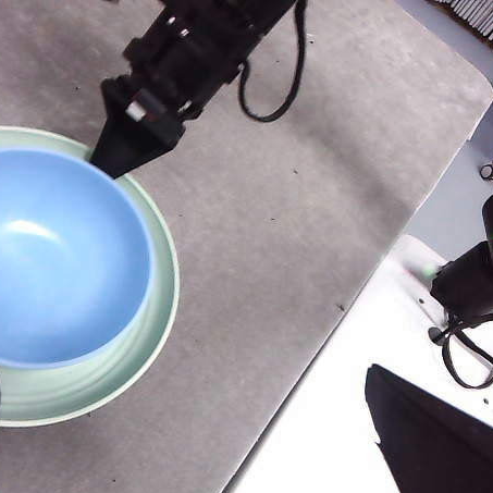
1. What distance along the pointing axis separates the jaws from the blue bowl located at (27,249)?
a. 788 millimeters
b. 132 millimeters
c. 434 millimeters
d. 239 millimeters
d
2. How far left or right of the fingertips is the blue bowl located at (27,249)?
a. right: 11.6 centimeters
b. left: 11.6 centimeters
b
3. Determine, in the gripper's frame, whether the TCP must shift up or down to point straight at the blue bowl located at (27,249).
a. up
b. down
b
